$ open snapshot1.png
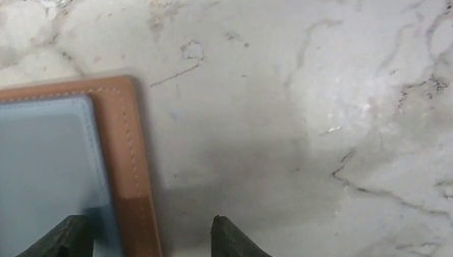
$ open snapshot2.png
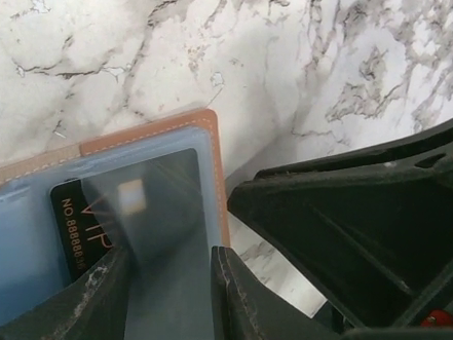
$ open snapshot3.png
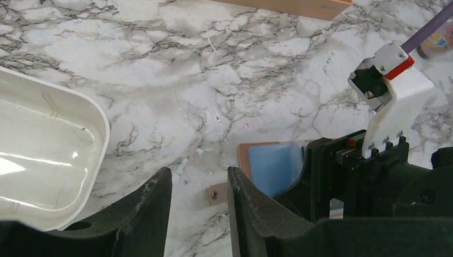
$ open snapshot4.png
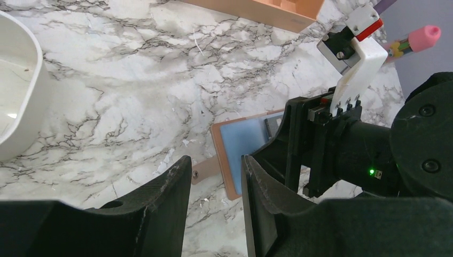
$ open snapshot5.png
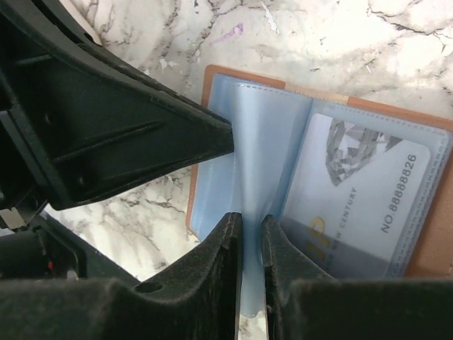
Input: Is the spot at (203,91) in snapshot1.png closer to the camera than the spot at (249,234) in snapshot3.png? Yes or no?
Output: No.
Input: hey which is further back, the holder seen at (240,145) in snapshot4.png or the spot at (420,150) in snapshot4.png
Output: holder seen at (240,145) in snapshot4.png
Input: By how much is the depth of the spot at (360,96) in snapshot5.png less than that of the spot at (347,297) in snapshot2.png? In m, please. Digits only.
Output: 0.027
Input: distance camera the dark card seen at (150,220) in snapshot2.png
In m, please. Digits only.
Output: 0.164
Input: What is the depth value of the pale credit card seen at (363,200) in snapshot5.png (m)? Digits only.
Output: 0.127
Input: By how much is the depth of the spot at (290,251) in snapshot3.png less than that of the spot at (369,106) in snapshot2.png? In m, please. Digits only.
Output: 0.238
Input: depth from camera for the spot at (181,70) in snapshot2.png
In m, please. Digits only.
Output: 0.170
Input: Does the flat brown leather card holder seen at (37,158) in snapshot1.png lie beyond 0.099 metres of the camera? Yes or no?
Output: Yes.
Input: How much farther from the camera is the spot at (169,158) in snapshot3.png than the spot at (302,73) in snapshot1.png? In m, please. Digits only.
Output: 0.158
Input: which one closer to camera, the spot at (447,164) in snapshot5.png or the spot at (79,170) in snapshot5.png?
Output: spot at (447,164) in snapshot5.png
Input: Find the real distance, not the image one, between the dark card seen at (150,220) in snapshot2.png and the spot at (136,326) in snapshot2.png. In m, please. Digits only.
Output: 0.043
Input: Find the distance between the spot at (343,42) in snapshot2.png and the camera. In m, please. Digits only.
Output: 0.251
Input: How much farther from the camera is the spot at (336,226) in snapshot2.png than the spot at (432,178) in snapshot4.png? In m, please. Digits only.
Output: 0.061
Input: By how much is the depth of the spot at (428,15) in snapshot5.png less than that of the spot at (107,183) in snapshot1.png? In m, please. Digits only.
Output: 0.034
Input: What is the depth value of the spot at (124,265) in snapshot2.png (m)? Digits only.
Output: 0.125
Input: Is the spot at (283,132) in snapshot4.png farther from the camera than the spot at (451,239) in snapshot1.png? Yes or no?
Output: Yes.
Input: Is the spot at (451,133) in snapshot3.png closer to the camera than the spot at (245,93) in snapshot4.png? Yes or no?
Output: No.
